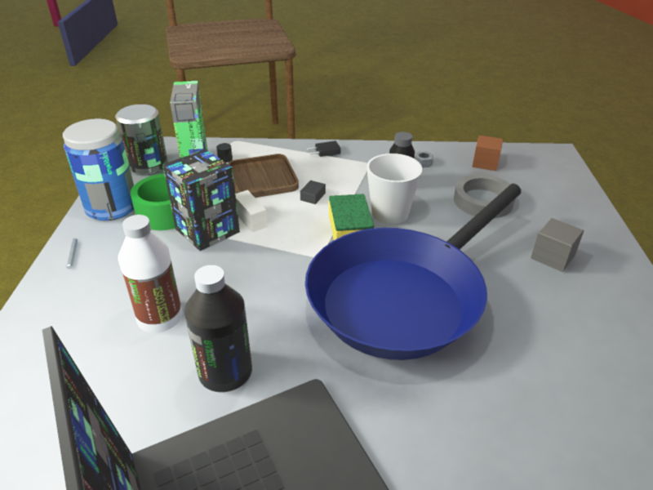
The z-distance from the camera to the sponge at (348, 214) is 872 millimetres.
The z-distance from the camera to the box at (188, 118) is 897 millimetres.
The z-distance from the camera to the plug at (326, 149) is 1083 millimetres.
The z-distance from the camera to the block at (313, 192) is 956 millimetres.
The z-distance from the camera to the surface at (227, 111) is 2639 millimetres.
